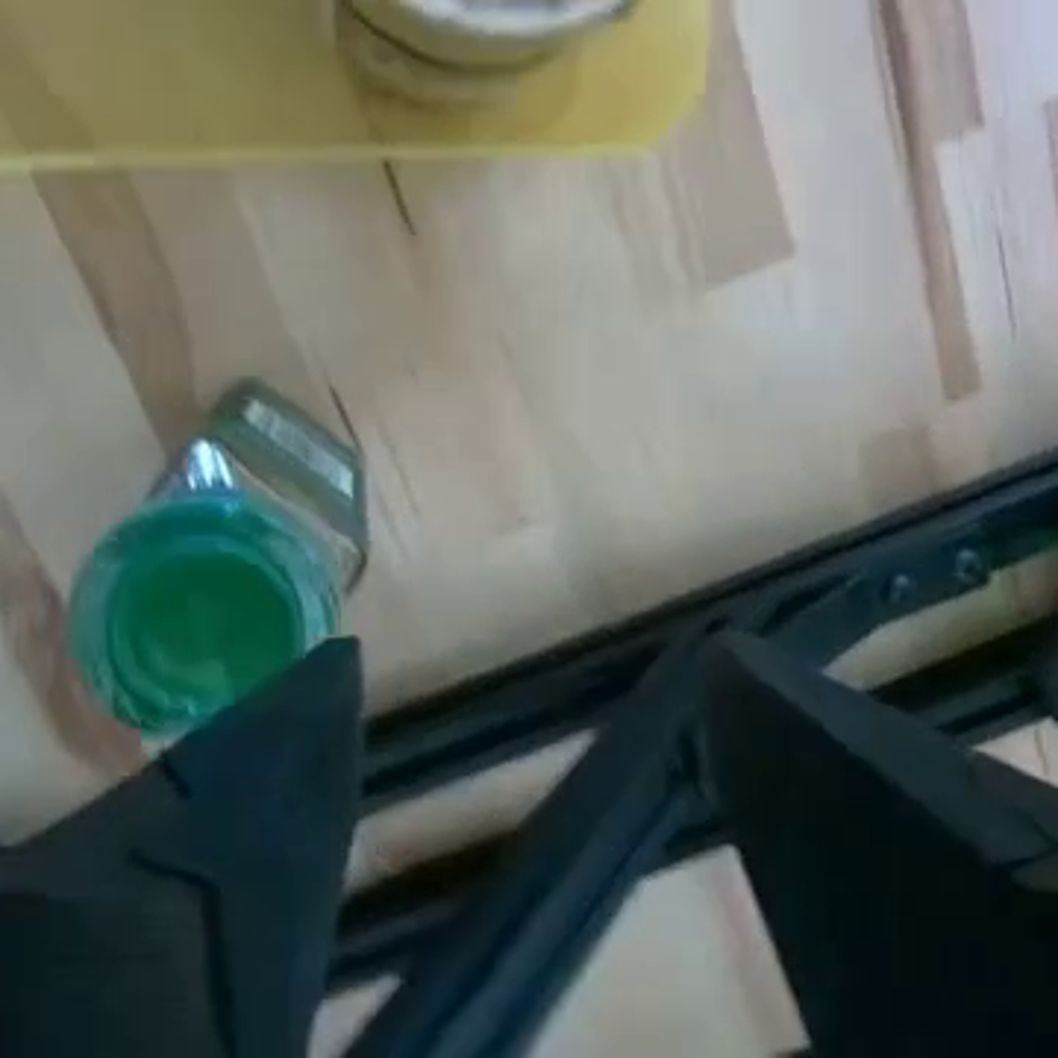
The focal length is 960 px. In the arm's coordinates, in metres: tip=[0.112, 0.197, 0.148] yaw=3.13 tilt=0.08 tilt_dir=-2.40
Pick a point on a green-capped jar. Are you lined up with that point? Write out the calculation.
Green-capped jar: pixel (216, 598)
Going straight down, the gripper lands at: (470, 407)
Error right in the image ≈ -0.050 m
Error up in the image ≈ -0.012 m
Image right, in the arm's axes = (cos(yaw), sin(yaw)) = (cos(3.13), sin(3.13)) = (-1.000, 0.012)
Image up, in the arm's axes = (-sin(yaw), cos(yaw)) = (-0.012, -1.000)
Move = error right × image right + error up × image up = -0.050 × (-1.000, 0.012) + (-0.012) × (-0.012, -1.000) = (0.050, 0.011) m
Target = tip + move = (0.112, 0.197) + (0.050, 0.011) = (0.162, 0.208) m
Distance to move = √(0.050² + 0.011²) = 0.051 m
Lined up (within 0.02 m)? 0.051 ≥ 0.02, so no
